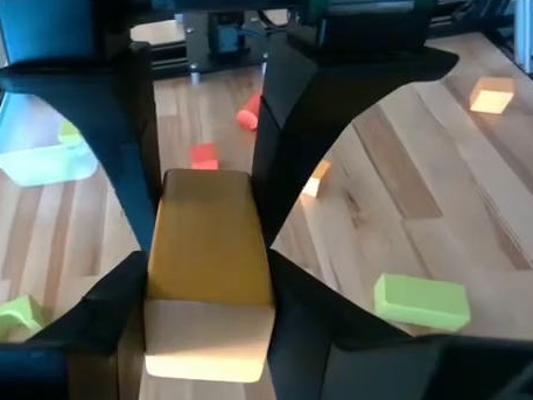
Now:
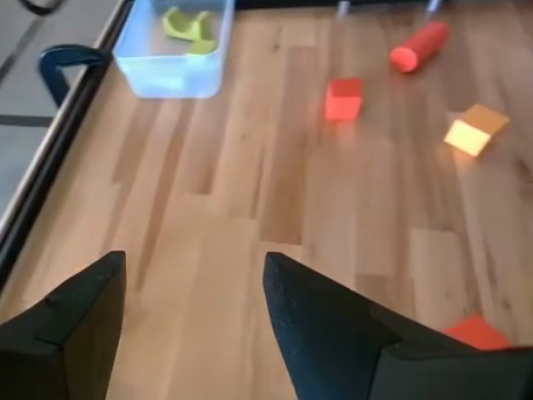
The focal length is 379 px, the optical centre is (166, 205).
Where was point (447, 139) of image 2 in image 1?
hidden
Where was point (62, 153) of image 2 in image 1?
out of view
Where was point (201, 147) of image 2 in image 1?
[85, 227]
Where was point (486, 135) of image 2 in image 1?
[316, 180]
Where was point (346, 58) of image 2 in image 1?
[204, 123]
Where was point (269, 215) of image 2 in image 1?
hidden
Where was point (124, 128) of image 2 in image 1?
[9, 220]
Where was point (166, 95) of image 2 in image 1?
[46, 181]
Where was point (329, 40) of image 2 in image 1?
[187, 108]
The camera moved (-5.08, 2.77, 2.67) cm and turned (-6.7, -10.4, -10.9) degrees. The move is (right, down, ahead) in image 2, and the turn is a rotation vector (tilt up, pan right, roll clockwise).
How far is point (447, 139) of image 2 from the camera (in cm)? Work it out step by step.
Same point in image 1: hidden, so can't triangulate
Depth by eye ~ 36.2 cm
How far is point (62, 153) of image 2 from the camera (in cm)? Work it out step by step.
Same point in image 1: out of view, so can't triangulate
Depth by eye ~ 45.7 cm
